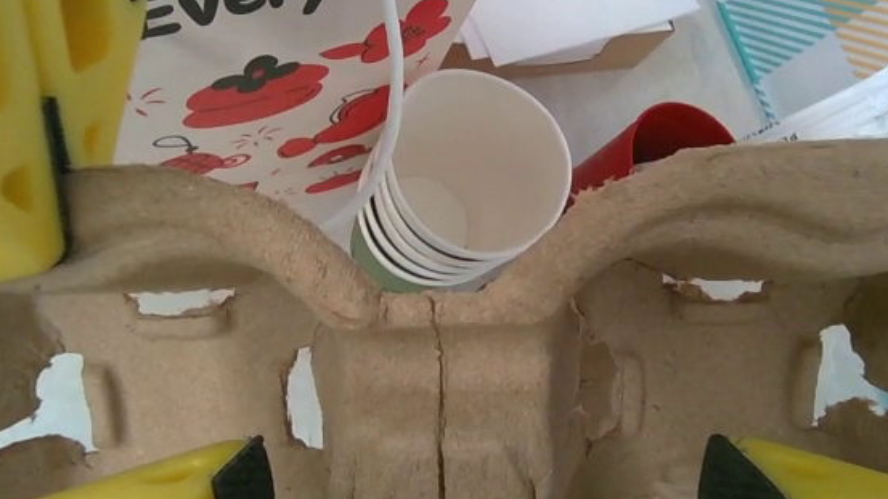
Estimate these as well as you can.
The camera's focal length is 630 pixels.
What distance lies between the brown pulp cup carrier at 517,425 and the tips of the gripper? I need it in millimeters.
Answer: 12
